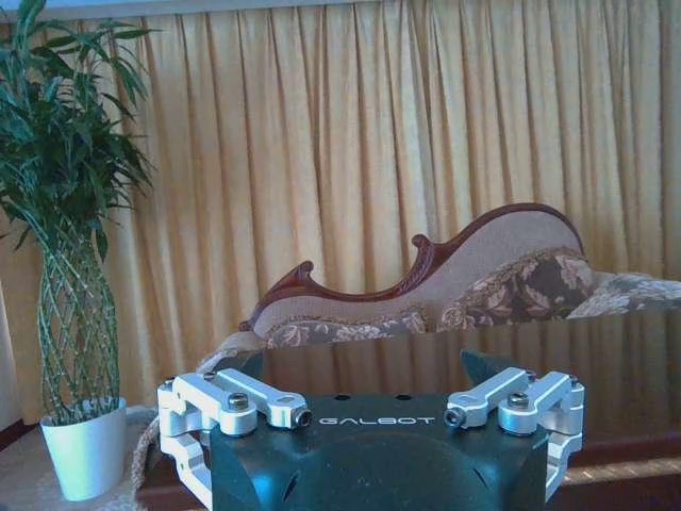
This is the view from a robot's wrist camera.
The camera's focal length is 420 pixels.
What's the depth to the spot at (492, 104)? 254.9 cm
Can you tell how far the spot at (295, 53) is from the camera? 242.4 cm
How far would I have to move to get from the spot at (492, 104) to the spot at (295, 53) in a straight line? 122.1 cm
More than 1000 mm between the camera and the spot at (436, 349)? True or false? false
